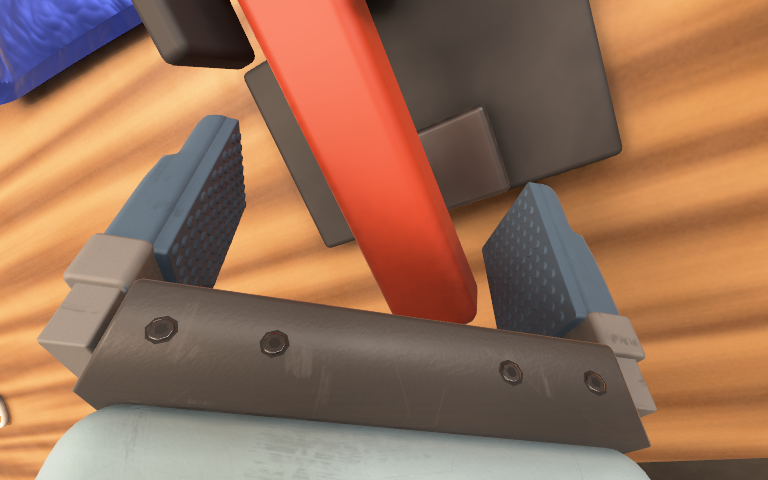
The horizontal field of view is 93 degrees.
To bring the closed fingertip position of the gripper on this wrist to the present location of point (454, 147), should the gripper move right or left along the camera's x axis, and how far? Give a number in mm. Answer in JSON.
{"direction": "right", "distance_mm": 36}

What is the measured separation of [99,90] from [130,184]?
7.0cm

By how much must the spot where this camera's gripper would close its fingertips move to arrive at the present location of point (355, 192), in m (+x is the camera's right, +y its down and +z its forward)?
(-0.008, 0.002, -0.018)

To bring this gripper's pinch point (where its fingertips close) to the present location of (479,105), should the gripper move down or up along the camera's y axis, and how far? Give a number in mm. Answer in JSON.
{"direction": "up", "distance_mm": 47}

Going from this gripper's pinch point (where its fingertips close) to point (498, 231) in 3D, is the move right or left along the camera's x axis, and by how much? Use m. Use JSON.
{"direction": "right", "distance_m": 0.045}

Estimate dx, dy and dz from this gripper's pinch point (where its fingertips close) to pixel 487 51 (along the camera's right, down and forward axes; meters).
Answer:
(0.052, -0.076, 0.047)

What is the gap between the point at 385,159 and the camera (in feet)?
0.348

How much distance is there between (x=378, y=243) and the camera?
119mm

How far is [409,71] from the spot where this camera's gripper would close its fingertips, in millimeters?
94

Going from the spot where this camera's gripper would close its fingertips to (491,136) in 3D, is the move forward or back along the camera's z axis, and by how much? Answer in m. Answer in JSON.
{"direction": "forward", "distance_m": 0.044}

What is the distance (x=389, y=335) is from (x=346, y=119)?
0.213ft

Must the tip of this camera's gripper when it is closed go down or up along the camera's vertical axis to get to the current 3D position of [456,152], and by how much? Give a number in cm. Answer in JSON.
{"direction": "up", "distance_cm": 2.7}

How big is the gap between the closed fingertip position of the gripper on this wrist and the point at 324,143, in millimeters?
30

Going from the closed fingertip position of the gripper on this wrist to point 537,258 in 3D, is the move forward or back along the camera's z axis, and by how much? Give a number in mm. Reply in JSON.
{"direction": "back", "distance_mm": 20}

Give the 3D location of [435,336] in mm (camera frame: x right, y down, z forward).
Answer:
(10, 18, 69)

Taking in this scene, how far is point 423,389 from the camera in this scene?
0.062 metres

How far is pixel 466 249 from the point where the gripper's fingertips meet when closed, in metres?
0.120

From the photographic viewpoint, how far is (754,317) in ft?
0.671

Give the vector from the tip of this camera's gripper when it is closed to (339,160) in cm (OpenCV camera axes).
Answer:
(-1.2, -0.8, -2.1)
